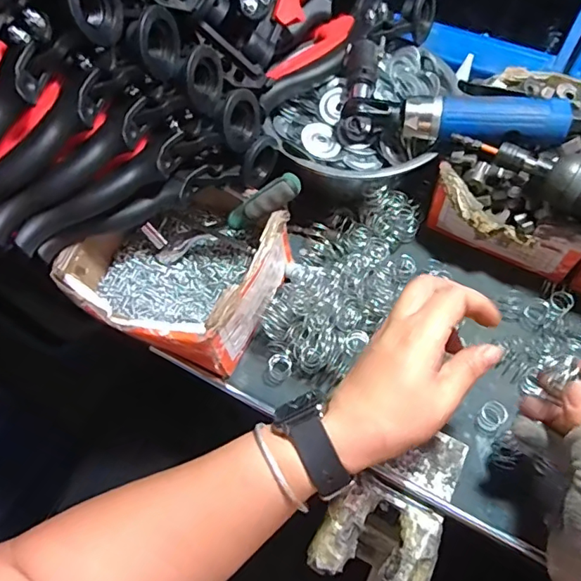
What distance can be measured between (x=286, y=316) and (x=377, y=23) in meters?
0.29

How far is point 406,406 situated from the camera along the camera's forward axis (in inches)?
11.34

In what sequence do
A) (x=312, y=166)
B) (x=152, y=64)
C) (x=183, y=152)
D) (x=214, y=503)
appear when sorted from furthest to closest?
1. (x=312, y=166)
2. (x=183, y=152)
3. (x=152, y=64)
4. (x=214, y=503)

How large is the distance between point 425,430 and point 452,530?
40.5 cm

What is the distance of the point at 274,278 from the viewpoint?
1.386 feet

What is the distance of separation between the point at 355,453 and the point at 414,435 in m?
0.04

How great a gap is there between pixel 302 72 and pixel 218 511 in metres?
0.37

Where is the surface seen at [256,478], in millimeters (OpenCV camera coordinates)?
(-20, 110, 291)

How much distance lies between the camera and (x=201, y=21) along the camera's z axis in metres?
0.38

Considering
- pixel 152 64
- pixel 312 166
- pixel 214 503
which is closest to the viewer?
pixel 214 503

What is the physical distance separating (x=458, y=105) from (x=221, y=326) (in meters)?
0.26

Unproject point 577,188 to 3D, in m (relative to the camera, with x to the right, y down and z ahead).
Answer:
(0.205, -0.073, 0.354)

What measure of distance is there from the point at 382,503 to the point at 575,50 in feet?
1.48

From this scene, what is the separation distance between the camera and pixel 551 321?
0.42m

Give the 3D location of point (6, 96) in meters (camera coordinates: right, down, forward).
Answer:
(-0.178, -0.122, 0.312)

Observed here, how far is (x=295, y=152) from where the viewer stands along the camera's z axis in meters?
0.44

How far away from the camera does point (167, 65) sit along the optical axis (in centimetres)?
36.3

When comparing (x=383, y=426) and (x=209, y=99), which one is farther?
(x=209, y=99)

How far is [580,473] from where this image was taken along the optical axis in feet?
0.91

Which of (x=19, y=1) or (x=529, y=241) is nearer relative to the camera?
(x=19, y=1)

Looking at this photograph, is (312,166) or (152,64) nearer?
(152,64)

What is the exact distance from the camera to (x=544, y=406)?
0.32m

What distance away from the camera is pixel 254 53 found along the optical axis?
0.42m
